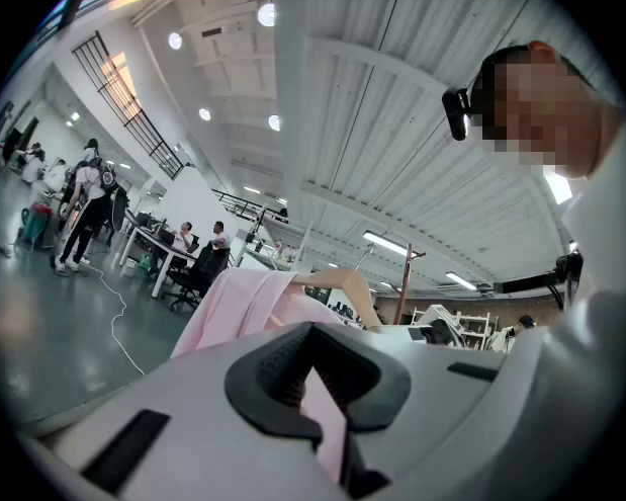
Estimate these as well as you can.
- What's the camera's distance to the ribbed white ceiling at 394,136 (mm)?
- That's 1233 millimeters.
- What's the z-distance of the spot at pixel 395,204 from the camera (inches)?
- I'd say 86.2 inches.
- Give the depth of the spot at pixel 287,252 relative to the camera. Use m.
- Its depth is about 1.673 meters.
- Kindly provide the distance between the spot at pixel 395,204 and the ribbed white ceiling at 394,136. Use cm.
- Approximately 115.7 centimeters.
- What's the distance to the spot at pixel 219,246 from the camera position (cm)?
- It's about 232.0 centimeters away.
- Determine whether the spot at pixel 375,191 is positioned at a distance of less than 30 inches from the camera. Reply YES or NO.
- NO
